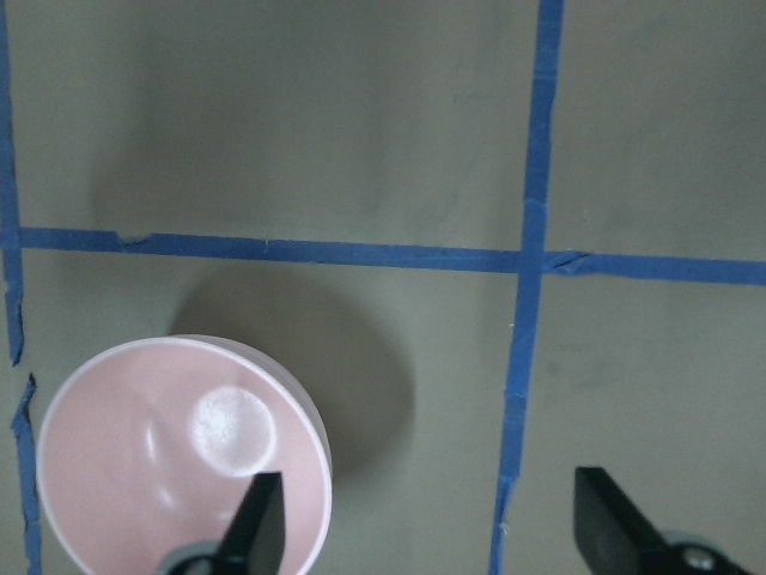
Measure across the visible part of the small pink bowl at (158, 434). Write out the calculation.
Physical size ≈ 12.0 cm
Opposite edges: (38, 455), (329, 455)
Size in pixels = 329 − 38 = 291 px
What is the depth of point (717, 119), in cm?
22.7
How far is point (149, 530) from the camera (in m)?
0.265
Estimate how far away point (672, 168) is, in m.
0.232
